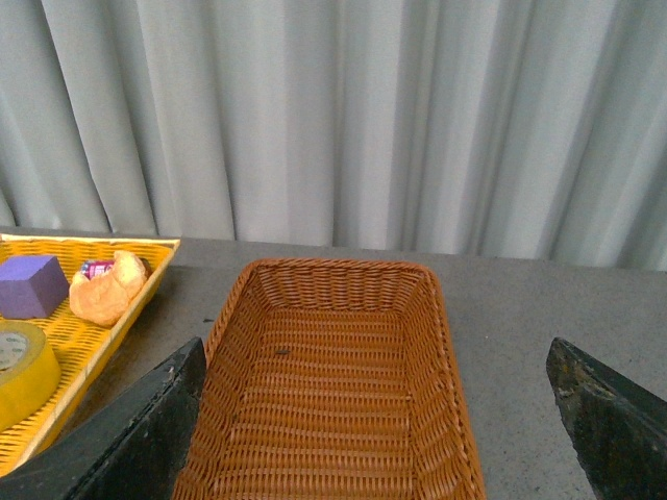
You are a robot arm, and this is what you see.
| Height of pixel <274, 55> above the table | 0.30 m. |
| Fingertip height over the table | 0.28 m. |
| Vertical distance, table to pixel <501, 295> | 0.00 m. |
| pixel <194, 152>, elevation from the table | 0.16 m. |
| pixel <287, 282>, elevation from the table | 0.05 m. |
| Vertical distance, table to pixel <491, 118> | 0.22 m. |
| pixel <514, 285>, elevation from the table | 0.00 m. |
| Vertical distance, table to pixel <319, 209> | 0.07 m. |
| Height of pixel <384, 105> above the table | 0.24 m. |
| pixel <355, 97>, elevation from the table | 0.24 m. |
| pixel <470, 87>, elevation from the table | 0.26 m. |
